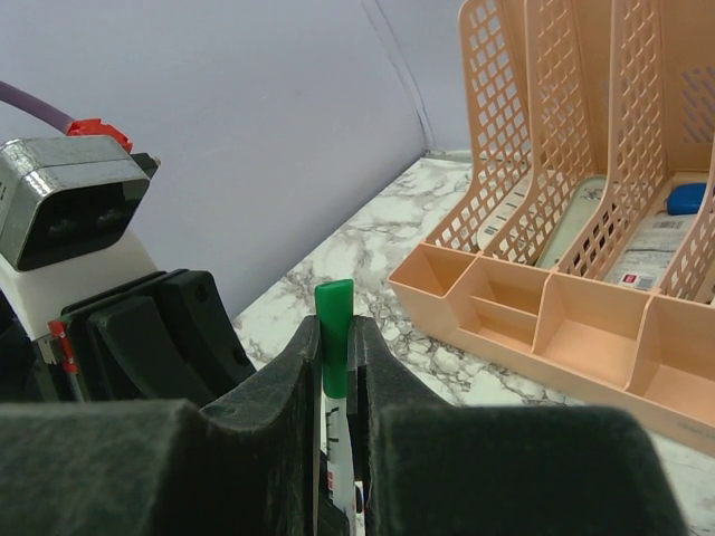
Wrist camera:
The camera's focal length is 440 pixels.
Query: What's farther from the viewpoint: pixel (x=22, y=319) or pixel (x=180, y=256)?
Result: Pixel (x=180, y=256) is the farther one.
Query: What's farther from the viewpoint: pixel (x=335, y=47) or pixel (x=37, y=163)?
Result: Pixel (x=335, y=47) is the farther one.
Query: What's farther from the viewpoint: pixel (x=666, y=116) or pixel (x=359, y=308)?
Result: Pixel (x=359, y=308) is the farther one.
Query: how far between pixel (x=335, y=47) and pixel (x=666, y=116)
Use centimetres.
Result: 50.7 centimetres or so.
